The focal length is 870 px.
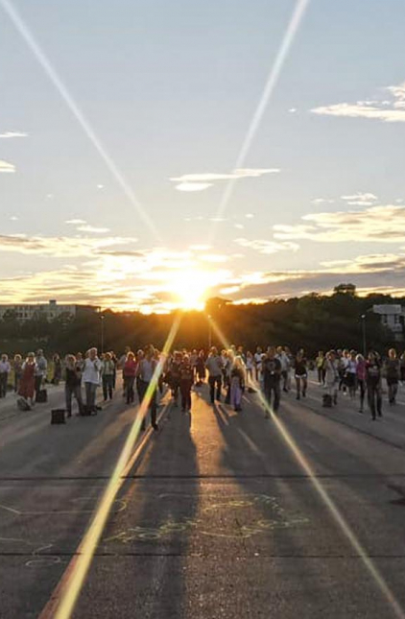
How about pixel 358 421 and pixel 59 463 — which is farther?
pixel 358 421

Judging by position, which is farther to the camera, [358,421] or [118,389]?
[118,389]

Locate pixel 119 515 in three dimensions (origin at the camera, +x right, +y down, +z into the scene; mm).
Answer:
(-784, 1949, 8211)

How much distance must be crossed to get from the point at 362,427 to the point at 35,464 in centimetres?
751

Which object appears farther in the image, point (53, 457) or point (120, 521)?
point (53, 457)

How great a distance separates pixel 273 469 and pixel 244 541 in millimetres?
4292

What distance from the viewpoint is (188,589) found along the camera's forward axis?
569cm

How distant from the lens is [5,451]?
545 inches

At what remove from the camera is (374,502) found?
882cm

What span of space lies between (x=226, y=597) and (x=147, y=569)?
0.87m

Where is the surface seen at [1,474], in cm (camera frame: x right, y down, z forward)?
(-259, 213, 1120)

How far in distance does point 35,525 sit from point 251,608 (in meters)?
3.08

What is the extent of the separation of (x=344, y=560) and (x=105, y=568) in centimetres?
176

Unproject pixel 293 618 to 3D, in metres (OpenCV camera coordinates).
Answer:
(0.53, 1.81, 5.09)

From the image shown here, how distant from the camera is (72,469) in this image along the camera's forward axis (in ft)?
37.9

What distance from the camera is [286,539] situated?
7.20 meters

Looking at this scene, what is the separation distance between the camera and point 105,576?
238 inches

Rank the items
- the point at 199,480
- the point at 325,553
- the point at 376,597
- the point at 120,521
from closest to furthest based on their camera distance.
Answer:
the point at 376,597, the point at 325,553, the point at 120,521, the point at 199,480

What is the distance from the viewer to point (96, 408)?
21938mm

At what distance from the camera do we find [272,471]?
11.2m

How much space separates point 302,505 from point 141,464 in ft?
12.2

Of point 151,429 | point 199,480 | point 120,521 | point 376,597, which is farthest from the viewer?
point 151,429

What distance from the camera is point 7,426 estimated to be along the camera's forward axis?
728 inches
